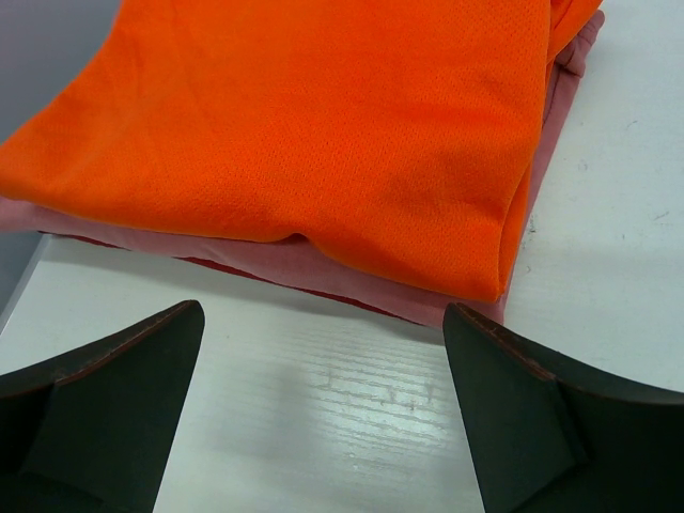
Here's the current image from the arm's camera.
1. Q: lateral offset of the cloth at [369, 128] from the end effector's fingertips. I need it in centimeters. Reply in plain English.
The left/right gap between the gripper fingers and the cloth at [369, 128] measures 1.6cm to the right.
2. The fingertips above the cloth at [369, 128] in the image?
No.
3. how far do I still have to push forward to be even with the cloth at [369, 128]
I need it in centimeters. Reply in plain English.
In the gripper's forward direction, the gap from the tips to the cloth at [369, 128] measures 4.7cm.
